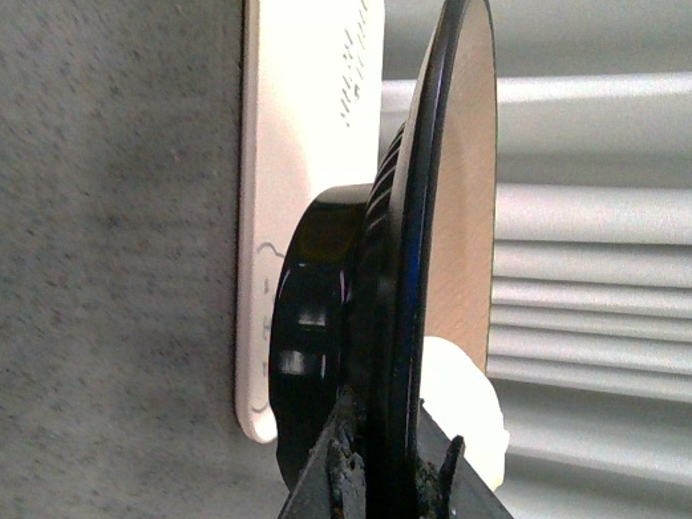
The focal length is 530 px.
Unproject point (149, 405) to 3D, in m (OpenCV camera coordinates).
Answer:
(-0.093, 0.069, 0.241)

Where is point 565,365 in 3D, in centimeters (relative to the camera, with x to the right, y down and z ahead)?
(22.3, 10.9, 54.3)

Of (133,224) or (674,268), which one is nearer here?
(133,224)

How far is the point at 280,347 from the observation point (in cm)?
12.4

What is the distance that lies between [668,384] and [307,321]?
0.52 metres

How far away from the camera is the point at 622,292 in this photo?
513 millimetres

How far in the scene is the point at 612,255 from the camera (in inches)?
20.26

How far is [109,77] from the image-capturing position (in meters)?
0.21

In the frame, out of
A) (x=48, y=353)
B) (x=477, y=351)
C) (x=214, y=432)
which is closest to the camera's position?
(x=48, y=353)

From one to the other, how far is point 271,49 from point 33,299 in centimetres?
23.2

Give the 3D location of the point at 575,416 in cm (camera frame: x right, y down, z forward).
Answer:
(23.9, 16.4, 55.3)

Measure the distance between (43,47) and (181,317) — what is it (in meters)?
0.14

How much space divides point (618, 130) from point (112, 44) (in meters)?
0.48

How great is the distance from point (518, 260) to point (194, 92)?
0.38 metres

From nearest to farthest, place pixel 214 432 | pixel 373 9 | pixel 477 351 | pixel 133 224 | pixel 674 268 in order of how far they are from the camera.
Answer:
pixel 133 224, pixel 477 351, pixel 214 432, pixel 674 268, pixel 373 9

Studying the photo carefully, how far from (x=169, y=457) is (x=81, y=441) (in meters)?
0.07

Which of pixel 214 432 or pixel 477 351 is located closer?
pixel 477 351

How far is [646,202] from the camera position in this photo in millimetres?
510

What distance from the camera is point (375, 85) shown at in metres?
0.56

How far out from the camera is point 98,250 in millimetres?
208

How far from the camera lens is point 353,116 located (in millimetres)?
512

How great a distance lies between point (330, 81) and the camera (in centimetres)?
45.4

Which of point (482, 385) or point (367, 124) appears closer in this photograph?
point (482, 385)
